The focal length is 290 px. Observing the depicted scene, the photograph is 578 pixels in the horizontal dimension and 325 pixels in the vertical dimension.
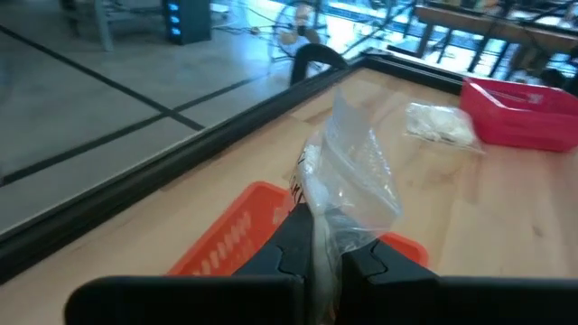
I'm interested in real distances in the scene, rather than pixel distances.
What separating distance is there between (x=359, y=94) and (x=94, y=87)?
2407mm

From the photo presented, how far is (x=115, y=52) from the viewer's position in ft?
9.22

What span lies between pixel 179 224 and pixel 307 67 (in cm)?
40.8

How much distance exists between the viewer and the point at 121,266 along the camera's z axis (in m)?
0.19

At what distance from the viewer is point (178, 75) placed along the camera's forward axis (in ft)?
8.41

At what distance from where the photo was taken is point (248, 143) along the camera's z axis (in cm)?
33.1

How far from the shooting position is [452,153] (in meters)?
0.36

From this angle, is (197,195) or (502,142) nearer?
(197,195)

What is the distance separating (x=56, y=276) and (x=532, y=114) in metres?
0.51

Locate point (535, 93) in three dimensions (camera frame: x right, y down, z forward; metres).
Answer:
(0.378, -0.111, 0.448)

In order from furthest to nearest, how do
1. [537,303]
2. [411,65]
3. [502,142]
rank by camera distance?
1. [411,65]
2. [502,142]
3. [537,303]

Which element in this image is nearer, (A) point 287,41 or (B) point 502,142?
(B) point 502,142

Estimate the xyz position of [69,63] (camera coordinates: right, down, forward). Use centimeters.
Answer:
(-191.2, -88.1, 250.4)

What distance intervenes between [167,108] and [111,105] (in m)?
0.38

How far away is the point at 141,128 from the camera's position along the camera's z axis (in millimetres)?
1834

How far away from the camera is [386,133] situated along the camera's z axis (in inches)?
15.25

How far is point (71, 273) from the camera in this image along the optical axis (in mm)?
186

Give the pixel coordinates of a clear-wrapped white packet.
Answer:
[348,184]

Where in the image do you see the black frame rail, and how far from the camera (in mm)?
(181, 171), 273 mm
